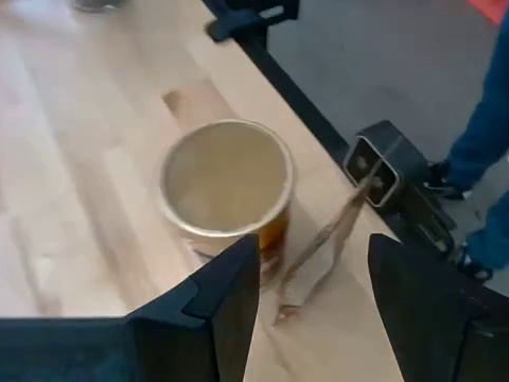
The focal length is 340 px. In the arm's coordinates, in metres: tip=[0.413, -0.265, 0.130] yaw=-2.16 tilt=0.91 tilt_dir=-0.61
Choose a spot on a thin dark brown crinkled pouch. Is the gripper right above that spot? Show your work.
Thin dark brown crinkled pouch: pixel (322, 249)
Spot straight below the gripper: (293, 330)
Offset right in the image ≈ 0.021 m
Offset up in the image ≈ 0.053 m
Image right, in the arm's axes = (cos(yaw), sin(yaw)) = (cos(-2.16), sin(-2.16)) = (-0.556, -0.831)
Image up, in the arm's axes = (-sin(yaw), cos(yaw)) = (0.831, -0.556)
Move = offset right * image right + offset up * image up = 0.021 * (-0.556, -0.831) + 0.053 * (0.831, -0.556) = (0.032, -0.047) m
Goal = tip + move = (0.413, -0.265) + (0.032, -0.047) = (0.445, -0.312) m
Distance to move = sqrt(0.032^2 + (-0.047)^2) = 0.057 m
Lined up (within 0.02 m)? 0.057 >= 0.02, so no
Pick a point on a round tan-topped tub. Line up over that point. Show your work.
Round tan-topped tub: pixel (226, 186)
Spot straight below the gripper: (293, 330)
Offset right in the image ≈ -0.033 m
Offset up in the image ≈ 0.035 m
Image right, in the arm's axes = (cos(yaw), sin(yaw)) = (cos(-2.16), sin(-2.16)) = (-0.556, -0.831)
Image up, in the arm's axes = (-sin(yaw), cos(yaw)) = (0.831, -0.556)
Move = offset right * image right + offset up * image up = -0.033 * (-0.556, -0.831) + 0.035 * (0.831, -0.556) = (0.047, 0.008) m
Goal = tip + move = (0.413, -0.265) + (0.047, 0.008) = (0.460, -0.257) m
Distance to move = sqrt(0.047^2 + 0.008^2) = 0.048 m
Lined up before moving (within 0.02 m)? 0.048 >= 0.02, so no
